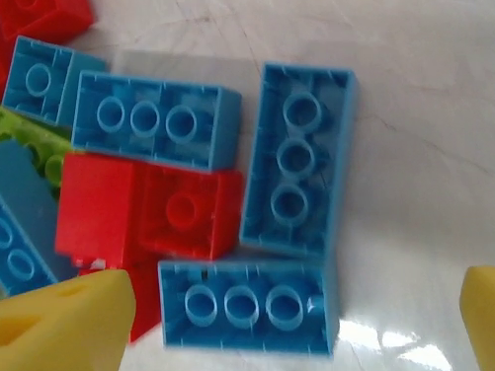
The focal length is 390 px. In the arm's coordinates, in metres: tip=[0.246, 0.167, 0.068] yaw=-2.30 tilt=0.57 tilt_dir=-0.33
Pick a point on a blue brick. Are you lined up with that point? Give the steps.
Blue brick: pixel (245, 306)
Spot straight below the gripper: (323, 254)
Error right in the picture ≈ -0.030 m
Error up in the picture ≈ -0.021 m
Picture right, in the arm's axes = (cos(yaw), sin(yaw)) = (cos(-2.30), sin(-2.30)) = (-0.666, -0.746)
Picture up, in the arm's axes = (-sin(yaw), cos(yaw)) = (0.746, -0.666)
Move = error right × picture right + error up × picture up = -0.030 × (-0.666, -0.746) + (-0.021) × (0.746, -0.666) = (0.004, 0.036) m
New position = tip + move = (0.246, 0.167) + (0.004, 0.036) = (0.250, 0.203) m
Distance to move = √(0.004² + 0.036²) = 0.036 m
Lined up (within 0.02 m)? 0.036 ≥ 0.02, so no
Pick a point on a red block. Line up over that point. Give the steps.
Red block: pixel (152, 211)
Spot straight below the gripper: (323, 254)
Error right in the picture ≈ -0.065 m
Error up in the picture ≈ 0.013 m
Picture right, in the arm's axes = (cos(yaw), sin(yaw)) = (cos(-2.30), sin(-2.30)) = (-0.666, -0.746)
Picture up, in the arm's axes = (-sin(yaw), cos(yaw)) = (0.746, -0.666)
Move = error right × picture right + error up × picture up = -0.065 × (-0.666, -0.746) + 0.013 × (0.746, -0.666) = (0.053, 0.040) m
New position = tip + move = (0.246, 0.167) + (0.053, 0.040) = (0.299, 0.207) m
Distance to move = √(0.053² + 0.040²) = 0.066 m
Lined up before the move (within 0.02 m)? 0.066 ≥ 0.02, so no
